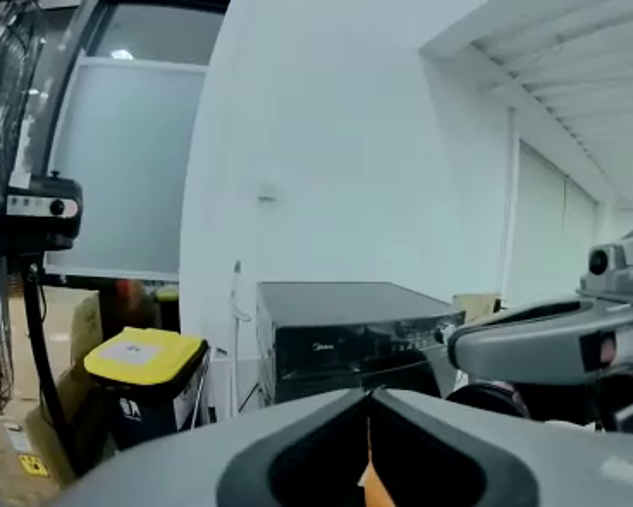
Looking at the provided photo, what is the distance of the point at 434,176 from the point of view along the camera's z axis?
1.513 m

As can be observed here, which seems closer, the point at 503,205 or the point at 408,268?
the point at 408,268

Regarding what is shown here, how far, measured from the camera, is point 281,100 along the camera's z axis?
1.184 m

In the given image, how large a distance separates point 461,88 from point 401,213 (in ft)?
3.689

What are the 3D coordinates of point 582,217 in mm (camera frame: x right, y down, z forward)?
(4024, -608, 2701)

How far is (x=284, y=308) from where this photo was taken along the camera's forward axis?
0.680 metres

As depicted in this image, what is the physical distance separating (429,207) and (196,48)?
5.784ft

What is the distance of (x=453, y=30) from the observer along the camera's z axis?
111.5 cm

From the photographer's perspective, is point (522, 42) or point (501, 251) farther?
point (501, 251)

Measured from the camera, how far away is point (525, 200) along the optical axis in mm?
2083

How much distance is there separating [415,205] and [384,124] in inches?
20.33

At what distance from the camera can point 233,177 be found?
1.165m

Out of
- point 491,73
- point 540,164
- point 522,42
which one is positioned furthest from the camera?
point 540,164

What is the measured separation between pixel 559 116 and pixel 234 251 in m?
3.184

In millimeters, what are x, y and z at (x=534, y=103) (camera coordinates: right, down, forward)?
(1961, -1457, 1702)

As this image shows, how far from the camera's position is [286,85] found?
118.0 centimetres

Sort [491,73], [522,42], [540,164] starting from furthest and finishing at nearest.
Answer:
1. [540,164]
2. [491,73]
3. [522,42]

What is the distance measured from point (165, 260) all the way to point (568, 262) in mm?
4533

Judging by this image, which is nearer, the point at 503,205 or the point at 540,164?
the point at 503,205

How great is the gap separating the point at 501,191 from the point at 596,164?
2.527 meters

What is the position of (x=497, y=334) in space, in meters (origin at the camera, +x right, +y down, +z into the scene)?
(0.092, 0.042, 0.109)

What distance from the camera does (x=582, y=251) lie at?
2806mm

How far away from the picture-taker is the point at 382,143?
4.505 ft
